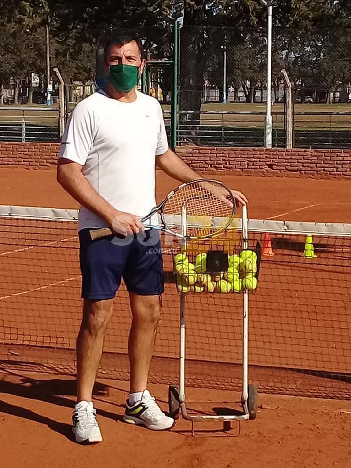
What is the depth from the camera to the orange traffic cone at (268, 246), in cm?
885.9
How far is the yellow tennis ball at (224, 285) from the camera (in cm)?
417.6
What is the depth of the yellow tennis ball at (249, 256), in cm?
419.9
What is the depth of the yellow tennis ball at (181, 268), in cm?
414.8
